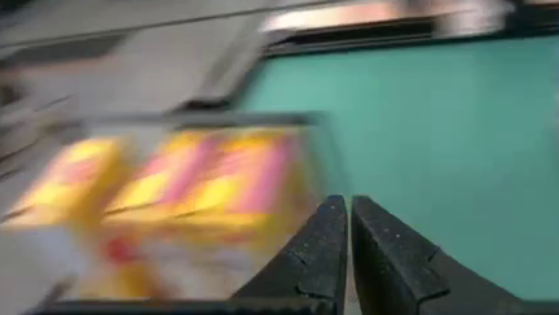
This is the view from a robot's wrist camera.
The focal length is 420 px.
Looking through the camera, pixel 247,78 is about 624 mm away.
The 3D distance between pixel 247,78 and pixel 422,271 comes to 579 mm.
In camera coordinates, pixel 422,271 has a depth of 65 mm.
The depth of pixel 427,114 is 456 mm.
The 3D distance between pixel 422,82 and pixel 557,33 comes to 177 mm.
